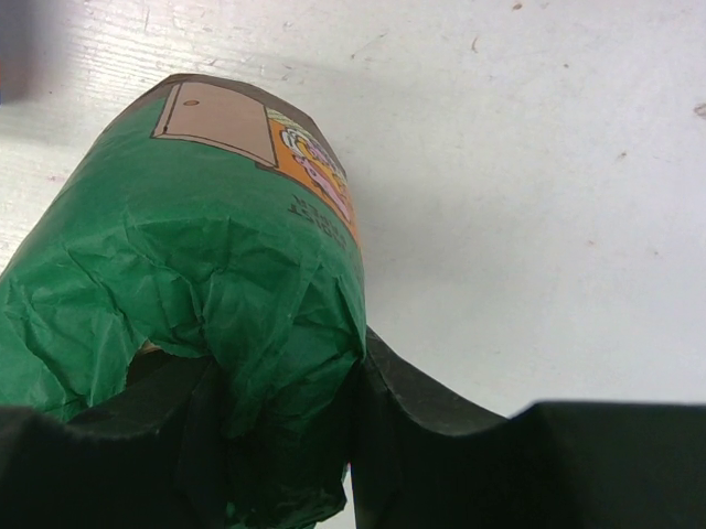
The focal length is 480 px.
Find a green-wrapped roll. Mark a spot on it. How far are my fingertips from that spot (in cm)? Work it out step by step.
Where the fingertips would meet: pixel (290, 322), depth ≈ 14.9 cm
Green-wrapped roll: pixel (188, 252), depth ≈ 9.5 cm
Forward = object depth − fingertip depth = 9.5 − 14.9 = -5.4 cm
Right of the fingertips ≈ -1.9 cm
Down from the fingertips ≈ -2.0 cm
Distance = √(forward² + right² + down²) = √((-5.4)² + (-1.9)² + (-2.0)²) = 6.1 cm
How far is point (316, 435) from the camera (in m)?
0.105
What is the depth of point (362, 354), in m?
0.105
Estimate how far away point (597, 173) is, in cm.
27.7
